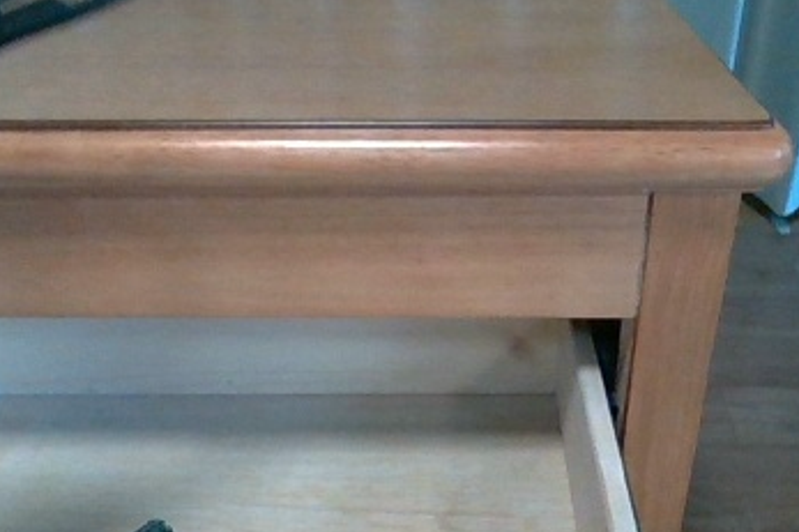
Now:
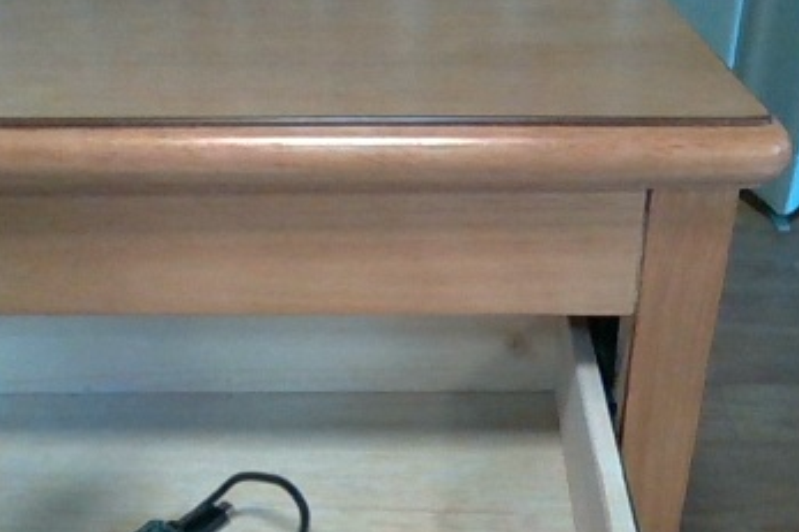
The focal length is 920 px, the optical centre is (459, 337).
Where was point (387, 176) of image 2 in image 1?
[390, 179]
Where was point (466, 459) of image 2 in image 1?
[467, 461]
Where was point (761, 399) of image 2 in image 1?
[761, 402]
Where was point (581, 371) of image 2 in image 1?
[583, 374]
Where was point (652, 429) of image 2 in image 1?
[654, 432]
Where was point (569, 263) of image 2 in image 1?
[572, 266]
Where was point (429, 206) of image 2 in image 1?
[432, 208]
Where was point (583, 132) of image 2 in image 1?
[586, 135]
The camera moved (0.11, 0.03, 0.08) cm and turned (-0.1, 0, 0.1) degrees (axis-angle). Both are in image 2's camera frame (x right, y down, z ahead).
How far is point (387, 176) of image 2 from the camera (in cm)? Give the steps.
Match in image 1: (390, 179)
Lens distortion: small
With the camera's turn undone = (390, 179) rotated by (0.1, 0, -0.1) degrees = (390, 177)
Disparity in x = 390 - 387 = 3 px, too small to triangulate
Estimated depth ≈ 36.2 cm
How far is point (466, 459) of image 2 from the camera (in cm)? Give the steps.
Match in image 1: (467, 461)
Lens distortion: small
With the camera's turn undone = (467, 461) rotated by (0.1, 0, -0.1) degrees = (467, 459)
Disparity in x = 467 - 466 = 1 px, too small to triangulate
Estimated depth ≈ 50.2 cm
